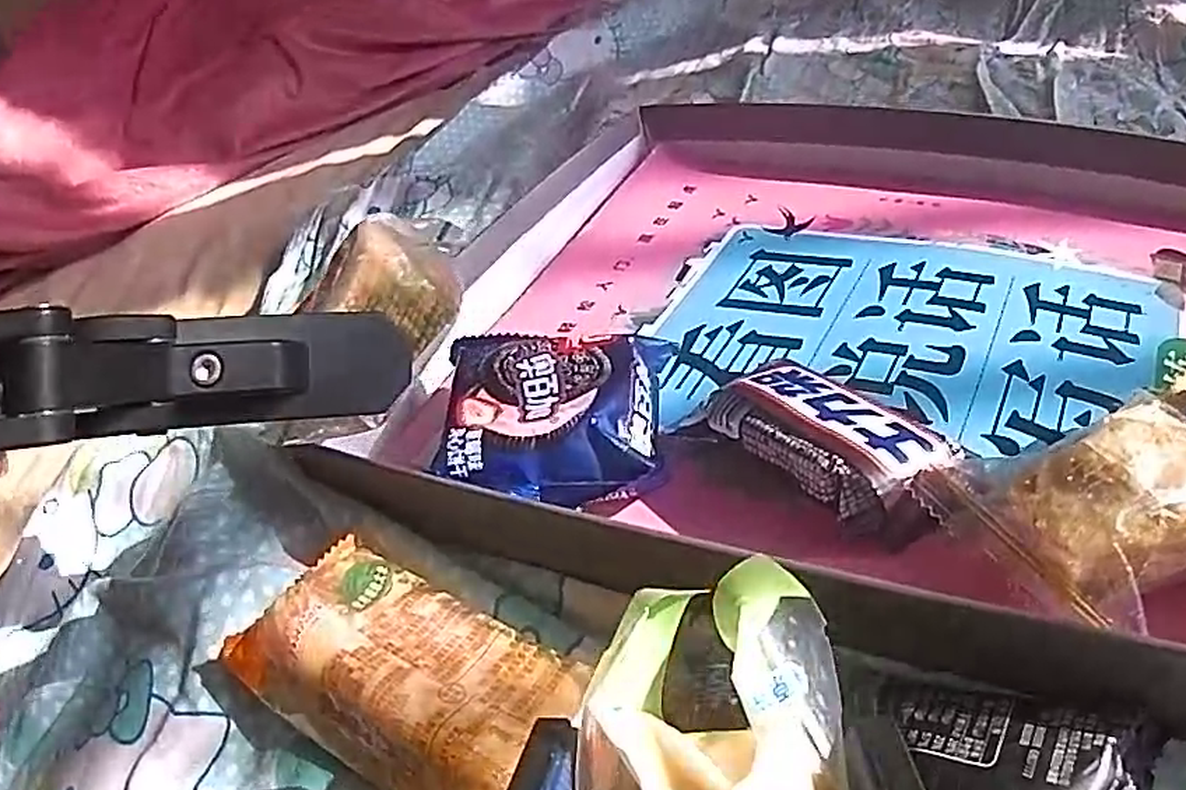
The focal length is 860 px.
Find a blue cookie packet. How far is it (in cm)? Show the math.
Position in the image: (551, 413)
Edges: (447, 409), (660, 425)
Size in the image = √((660 - 447)² + (425 - 409)²) = 214 px
Physical size ≈ 5.8 cm
Distance = focal length × physical size / size in the image = 860 × 5.8 / 214 = 23.3 cm
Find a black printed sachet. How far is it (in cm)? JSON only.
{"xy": [1024, 773], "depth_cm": 14.2}
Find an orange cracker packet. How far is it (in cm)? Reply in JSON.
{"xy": [395, 676], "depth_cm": 17.7}
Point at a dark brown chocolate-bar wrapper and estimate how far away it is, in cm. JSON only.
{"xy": [842, 452], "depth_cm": 19.6}
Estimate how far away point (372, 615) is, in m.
0.189
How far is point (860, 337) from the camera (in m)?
0.258
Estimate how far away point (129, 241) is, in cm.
49.9
